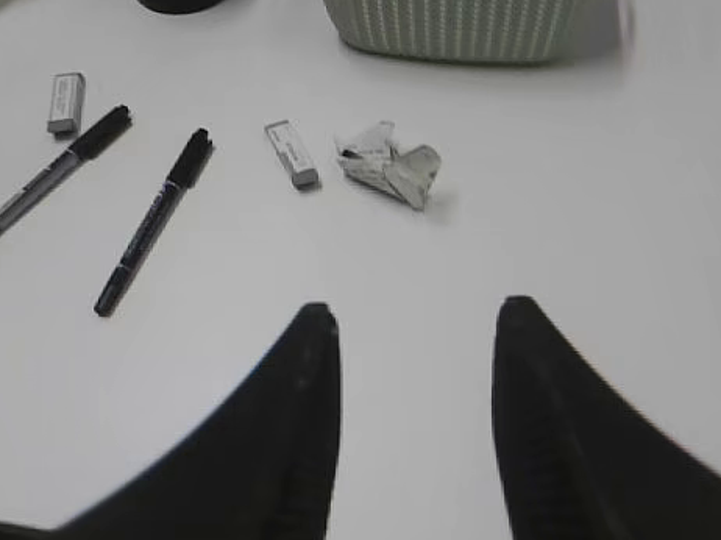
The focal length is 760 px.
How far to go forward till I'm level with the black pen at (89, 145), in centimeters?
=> 36.0 cm
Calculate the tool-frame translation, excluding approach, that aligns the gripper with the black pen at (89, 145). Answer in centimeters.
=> left: 20.0 cm, then down: 9.4 cm
